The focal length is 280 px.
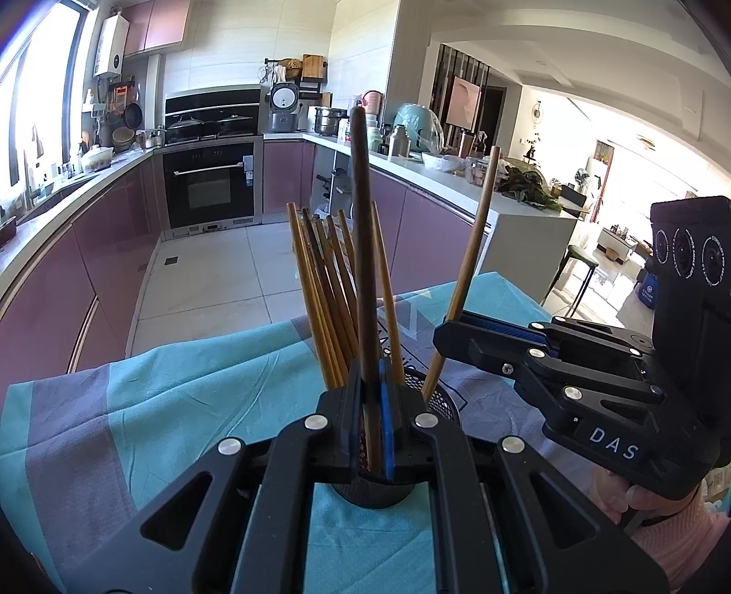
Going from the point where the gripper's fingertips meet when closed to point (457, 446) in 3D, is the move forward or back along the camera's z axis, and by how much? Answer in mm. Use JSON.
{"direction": "back", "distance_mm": 65}

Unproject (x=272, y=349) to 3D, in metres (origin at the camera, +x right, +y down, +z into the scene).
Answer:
(-0.113, 0.063, 0.315)

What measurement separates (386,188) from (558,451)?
1.130 metres

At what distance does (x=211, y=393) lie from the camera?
0.251 meters

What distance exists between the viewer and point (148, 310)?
1.262 m

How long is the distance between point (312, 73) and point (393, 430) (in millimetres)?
2965

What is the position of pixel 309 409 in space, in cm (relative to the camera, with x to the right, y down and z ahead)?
(-6.1, 11.6, 26.8)

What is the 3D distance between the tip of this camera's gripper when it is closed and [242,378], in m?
0.208

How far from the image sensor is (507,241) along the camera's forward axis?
0.776 m

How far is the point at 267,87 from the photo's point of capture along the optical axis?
193.6 centimetres

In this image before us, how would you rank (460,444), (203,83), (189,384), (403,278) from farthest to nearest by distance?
(203,83), (403,278), (189,384), (460,444)

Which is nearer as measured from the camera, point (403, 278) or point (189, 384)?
point (189, 384)

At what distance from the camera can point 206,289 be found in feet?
4.910

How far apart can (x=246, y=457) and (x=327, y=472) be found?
0.074 ft

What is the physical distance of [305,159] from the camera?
2.097 m

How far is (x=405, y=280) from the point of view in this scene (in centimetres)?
117.5

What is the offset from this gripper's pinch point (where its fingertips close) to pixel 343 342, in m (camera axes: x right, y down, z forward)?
(-0.013, -0.011, 0.013)

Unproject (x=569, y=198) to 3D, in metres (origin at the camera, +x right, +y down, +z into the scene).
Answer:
(1.916, -0.939, 2.074)

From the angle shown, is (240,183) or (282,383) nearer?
(282,383)

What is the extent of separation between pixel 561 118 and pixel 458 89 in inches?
103.24

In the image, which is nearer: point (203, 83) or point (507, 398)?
point (507, 398)

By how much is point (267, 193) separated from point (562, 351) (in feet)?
7.918

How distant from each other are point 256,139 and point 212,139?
0.358 m

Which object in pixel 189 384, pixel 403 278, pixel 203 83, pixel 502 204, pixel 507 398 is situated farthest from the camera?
pixel 203 83

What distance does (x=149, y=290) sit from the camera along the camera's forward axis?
1.387 m

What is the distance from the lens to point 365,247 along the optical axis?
0.092 m

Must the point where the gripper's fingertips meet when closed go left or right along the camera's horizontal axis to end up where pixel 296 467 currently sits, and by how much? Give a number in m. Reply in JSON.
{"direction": "left", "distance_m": 0.018}
